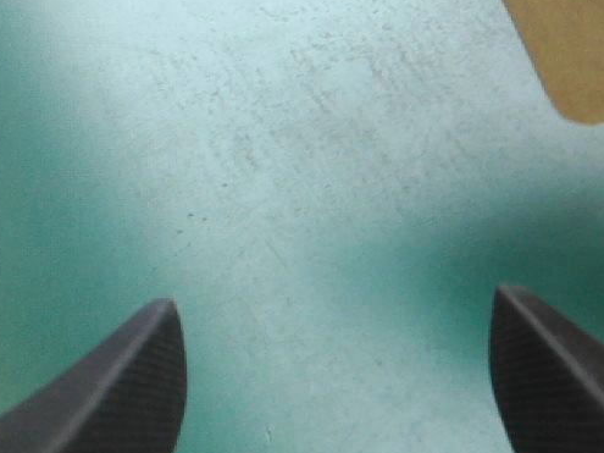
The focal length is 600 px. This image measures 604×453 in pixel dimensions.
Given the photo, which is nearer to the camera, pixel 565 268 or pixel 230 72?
pixel 565 268

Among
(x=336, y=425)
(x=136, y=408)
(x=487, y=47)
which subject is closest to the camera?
(x=136, y=408)

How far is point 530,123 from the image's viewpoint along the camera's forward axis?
1.328 feet

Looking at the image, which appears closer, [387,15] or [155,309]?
[155,309]

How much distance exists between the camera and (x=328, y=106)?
440 millimetres

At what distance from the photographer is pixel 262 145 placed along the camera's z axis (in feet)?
1.394

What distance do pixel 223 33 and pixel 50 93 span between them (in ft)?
0.485

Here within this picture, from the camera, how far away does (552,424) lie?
0.304 ft

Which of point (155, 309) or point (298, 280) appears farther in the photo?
point (298, 280)

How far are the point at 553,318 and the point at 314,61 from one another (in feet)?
1.316

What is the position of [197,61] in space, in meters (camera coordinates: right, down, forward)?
(-0.086, -0.136, 0.492)

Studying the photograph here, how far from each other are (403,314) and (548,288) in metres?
0.082

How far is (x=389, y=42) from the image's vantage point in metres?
0.476

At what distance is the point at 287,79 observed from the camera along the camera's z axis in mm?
464

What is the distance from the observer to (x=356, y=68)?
0.462 m

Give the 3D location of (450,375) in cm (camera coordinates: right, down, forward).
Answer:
(7.6, 7.6, 31.3)

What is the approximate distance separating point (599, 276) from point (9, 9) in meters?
0.553

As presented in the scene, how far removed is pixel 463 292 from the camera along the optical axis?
33.9 cm

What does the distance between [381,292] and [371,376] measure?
0.049 m

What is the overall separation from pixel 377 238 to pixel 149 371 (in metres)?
0.275

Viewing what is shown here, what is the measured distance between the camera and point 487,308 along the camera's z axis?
0.332 meters

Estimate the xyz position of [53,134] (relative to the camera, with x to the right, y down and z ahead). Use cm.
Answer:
(-18.6, -6.9, 46.0)

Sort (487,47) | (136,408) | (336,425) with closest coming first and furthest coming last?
(136,408), (336,425), (487,47)
